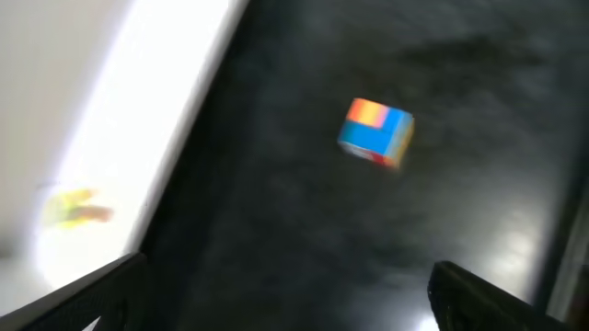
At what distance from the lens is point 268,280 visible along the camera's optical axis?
36.4cm

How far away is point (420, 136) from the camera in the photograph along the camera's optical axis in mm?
337

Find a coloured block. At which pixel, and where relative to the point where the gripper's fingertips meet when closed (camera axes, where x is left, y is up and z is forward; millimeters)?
(376,131), offset (-86, 69, 212)

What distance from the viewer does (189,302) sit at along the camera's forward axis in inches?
15.56

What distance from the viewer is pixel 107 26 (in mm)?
439

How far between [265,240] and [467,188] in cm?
23.5

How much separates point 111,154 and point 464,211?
0.413 m

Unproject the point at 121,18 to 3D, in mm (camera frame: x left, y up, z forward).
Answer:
(248, 216, 432)

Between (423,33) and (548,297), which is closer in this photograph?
(548,297)

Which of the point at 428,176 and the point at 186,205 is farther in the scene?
the point at 186,205

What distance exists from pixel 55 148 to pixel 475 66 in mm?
550

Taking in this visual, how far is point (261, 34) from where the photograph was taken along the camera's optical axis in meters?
0.444

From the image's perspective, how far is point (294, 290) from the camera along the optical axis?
0.350 meters

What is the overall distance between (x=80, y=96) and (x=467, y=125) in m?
0.504

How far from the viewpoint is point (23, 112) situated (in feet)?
1.265

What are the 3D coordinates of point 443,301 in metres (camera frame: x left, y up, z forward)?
(-0.046, -0.040, 0.091)

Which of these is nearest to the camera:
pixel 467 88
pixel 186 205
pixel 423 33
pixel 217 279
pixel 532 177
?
pixel 532 177

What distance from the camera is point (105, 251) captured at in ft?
1.136
